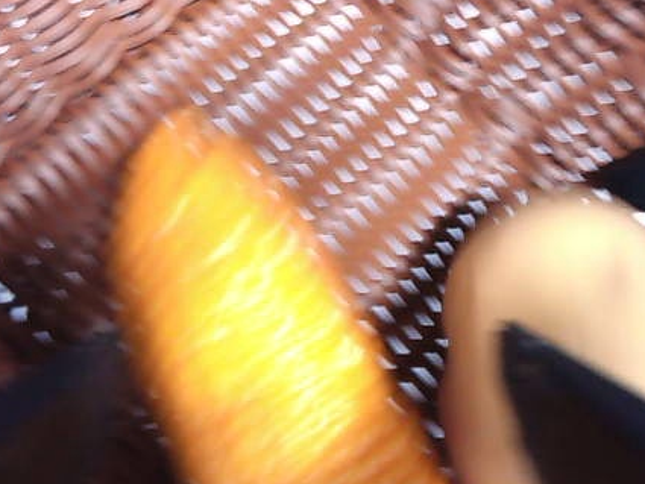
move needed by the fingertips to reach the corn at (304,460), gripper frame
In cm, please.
0.1cm to the left, 2.3cm down and 0.4cm back to get there.
